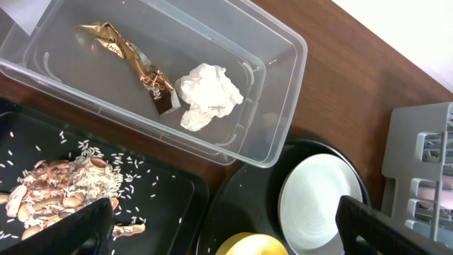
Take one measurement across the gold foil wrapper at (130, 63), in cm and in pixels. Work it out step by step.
Physical span ≈ 14.0 cm
Opposite edges: (90, 24), (176, 108)
Span in the image = √((176 - 90)² + (108 - 24)²) = 120 px
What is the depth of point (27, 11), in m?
0.24
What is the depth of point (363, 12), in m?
0.50
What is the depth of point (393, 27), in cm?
51.0
